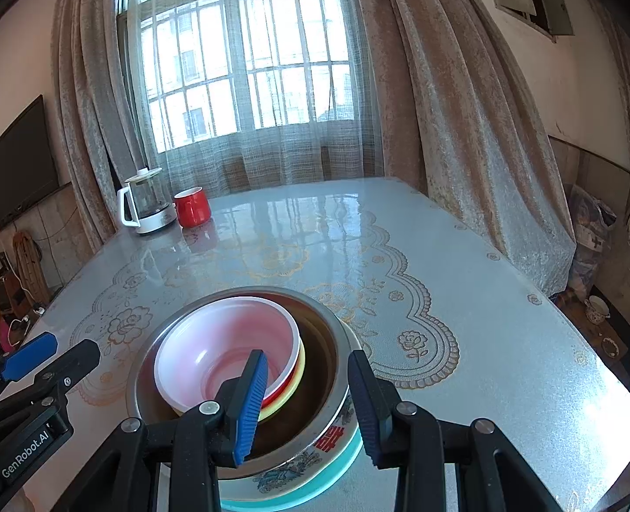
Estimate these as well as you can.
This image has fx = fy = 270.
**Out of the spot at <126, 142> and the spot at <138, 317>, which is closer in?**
the spot at <138, 317>

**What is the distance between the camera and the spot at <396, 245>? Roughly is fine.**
0.46 meters

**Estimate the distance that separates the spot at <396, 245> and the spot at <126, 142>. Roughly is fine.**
1.15 meters

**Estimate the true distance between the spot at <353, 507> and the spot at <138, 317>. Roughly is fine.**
0.39 meters

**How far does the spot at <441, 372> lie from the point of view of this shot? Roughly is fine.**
0.23 meters

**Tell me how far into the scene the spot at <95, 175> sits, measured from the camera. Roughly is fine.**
0.83 meters

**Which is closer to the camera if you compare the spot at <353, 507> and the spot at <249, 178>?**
the spot at <353, 507>

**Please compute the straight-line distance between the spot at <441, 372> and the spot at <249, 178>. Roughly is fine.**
1.08 meters

